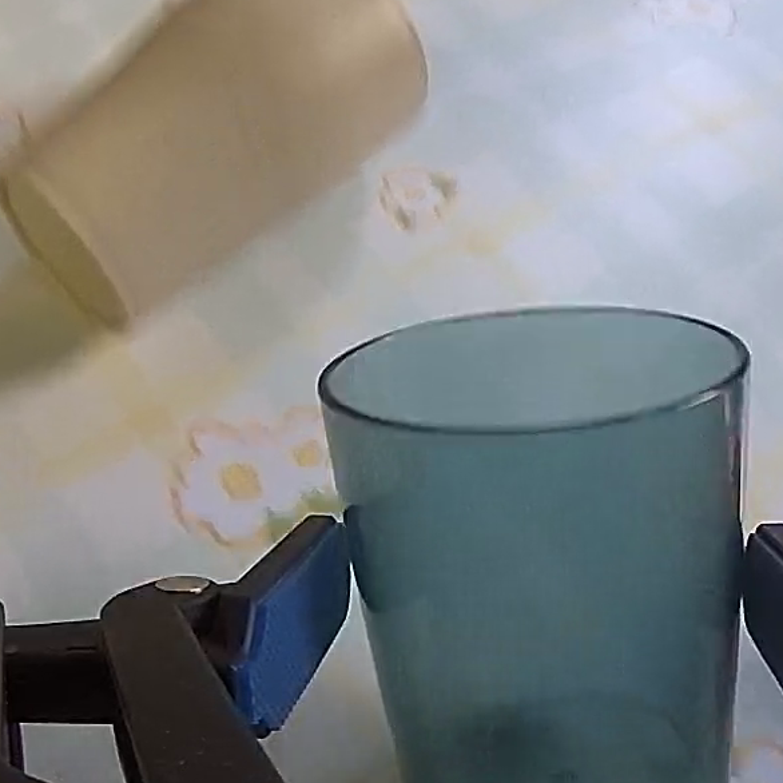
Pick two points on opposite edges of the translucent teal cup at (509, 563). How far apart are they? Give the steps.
True size ≈ 5.2 cm
Edges: (353, 563), (743, 563)
Apparent size = 743 - 353 = 390 px
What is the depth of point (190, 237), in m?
0.220
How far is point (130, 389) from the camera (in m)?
0.228
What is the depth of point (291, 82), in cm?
22.8
